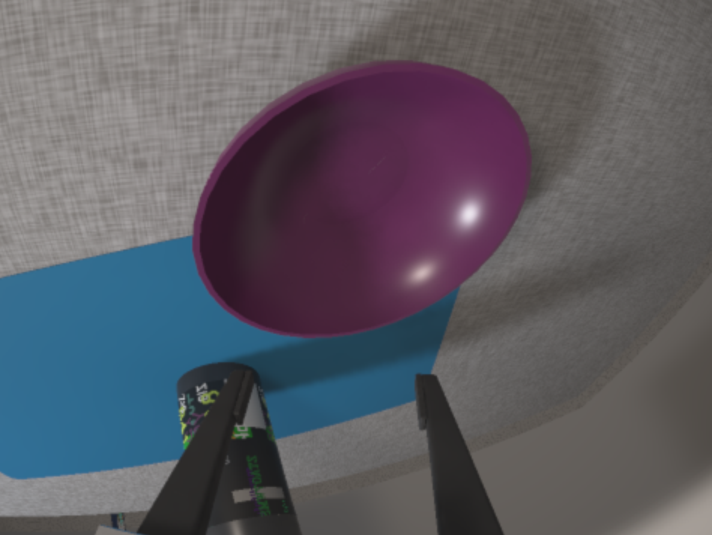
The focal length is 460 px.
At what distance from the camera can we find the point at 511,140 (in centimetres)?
19.7

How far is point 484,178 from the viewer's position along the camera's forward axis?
0.756ft

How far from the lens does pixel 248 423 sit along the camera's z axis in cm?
30.3

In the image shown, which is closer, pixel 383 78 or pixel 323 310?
pixel 383 78

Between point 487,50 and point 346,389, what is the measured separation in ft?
1.075

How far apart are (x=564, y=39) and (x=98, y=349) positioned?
34.5 centimetres

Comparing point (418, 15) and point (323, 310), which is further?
point (323, 310)

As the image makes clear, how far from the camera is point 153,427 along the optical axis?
1.241ft

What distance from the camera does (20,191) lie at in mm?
174

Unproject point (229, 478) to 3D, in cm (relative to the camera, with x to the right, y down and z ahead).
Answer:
(-8.2, 13.8, 26.9)

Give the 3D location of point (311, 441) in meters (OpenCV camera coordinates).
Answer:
(-0.052, 0.205, 0.512)

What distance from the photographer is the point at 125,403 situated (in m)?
0.334

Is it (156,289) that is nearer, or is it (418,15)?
(418,15)

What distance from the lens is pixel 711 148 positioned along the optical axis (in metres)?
0.336

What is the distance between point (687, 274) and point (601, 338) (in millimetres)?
171

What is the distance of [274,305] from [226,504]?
0.138 meters

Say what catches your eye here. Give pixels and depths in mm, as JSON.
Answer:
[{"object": "bottle", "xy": [247, 472], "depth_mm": 275}, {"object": "bowl", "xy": [361, 199], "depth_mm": 244}]

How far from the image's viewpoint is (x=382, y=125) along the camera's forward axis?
211 mm
